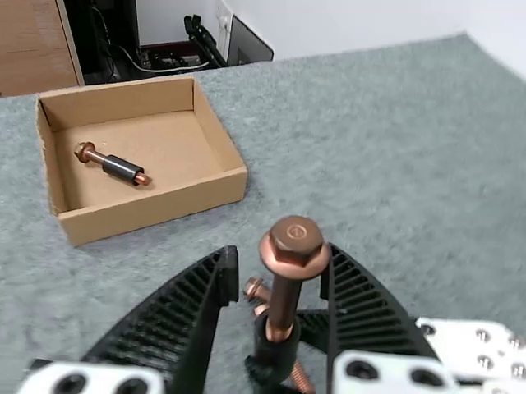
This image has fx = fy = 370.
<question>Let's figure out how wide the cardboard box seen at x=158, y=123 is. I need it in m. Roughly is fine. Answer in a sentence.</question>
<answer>The width across the cardboard box seen at x=158, y=123 works out to 0.16 metres.</answer>
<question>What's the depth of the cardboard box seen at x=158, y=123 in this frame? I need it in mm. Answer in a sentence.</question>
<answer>The distance from the camera to the cardboard box seen at x=158, y=123 is 425 millimetres.</answer>
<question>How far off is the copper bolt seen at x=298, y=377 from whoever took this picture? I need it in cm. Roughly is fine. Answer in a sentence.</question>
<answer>The copper bolt seen at x=298, y=377 has a depth from the camera of 26 centimetres.</answer>
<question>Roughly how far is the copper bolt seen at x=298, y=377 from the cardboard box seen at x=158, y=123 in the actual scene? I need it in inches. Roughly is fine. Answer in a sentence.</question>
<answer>As the crow flies, the copper bolt seen at x=298, y=377 to the cardboard box seen at x=158, y=123 is 12 inches.</answer>
